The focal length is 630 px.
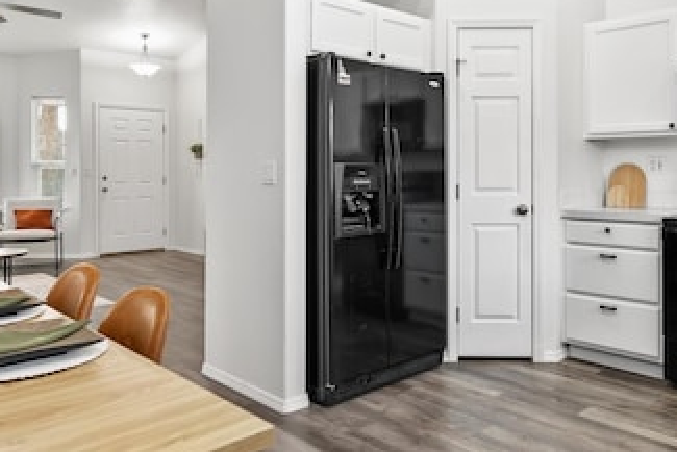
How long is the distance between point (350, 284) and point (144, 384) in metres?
2.11

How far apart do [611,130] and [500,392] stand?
1687mm

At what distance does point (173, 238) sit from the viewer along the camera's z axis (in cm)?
920

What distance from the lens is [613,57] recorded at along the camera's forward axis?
3.65m

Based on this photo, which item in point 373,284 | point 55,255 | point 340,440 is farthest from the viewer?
point 55,255

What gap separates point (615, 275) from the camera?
11.5ft

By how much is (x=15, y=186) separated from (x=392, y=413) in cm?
719

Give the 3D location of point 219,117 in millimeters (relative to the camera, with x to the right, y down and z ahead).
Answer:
(-657, -615, 3544)

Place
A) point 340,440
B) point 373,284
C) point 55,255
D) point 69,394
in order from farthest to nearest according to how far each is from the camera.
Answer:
1. point 55,255
2. point 373,284
3. point 340,440
4. point 69,394

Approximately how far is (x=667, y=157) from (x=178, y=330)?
3489 millimetres

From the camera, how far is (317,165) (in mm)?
3112

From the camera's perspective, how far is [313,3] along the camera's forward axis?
313cm

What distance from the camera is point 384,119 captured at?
3290 millimetres

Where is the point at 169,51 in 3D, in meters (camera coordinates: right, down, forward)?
(-2.25, -2.37, 8.48)

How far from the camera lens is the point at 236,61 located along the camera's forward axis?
3385mm

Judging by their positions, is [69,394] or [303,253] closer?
[69,394]

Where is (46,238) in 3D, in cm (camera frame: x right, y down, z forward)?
(-335, 11, 763)

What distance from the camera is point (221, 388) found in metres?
3.55

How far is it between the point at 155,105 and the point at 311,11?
622 cm

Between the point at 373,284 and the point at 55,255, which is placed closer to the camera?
the point at 373,284

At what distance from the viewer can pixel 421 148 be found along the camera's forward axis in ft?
11.5

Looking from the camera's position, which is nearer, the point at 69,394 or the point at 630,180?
the point at 69,394

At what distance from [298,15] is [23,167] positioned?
664 cm
